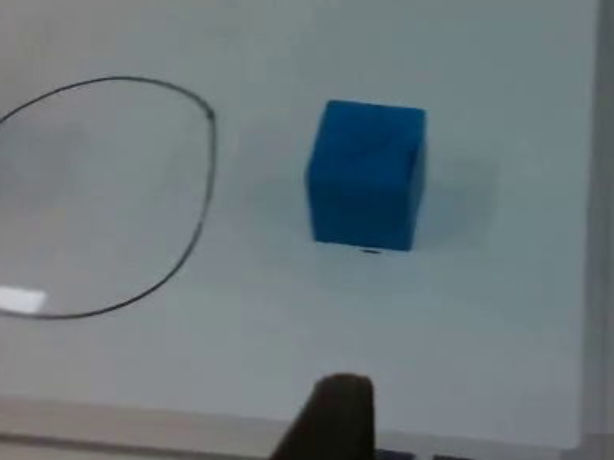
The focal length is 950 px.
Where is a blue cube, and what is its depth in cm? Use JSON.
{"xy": [370, 150], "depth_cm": 42.9}
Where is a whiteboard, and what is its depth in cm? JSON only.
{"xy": [265, 10], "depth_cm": 57.6}
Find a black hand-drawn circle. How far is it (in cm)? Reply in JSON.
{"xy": [191, 96], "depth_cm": 53.0}
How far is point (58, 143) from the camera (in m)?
0.510
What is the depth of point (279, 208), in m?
0.475
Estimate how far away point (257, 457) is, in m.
0.392
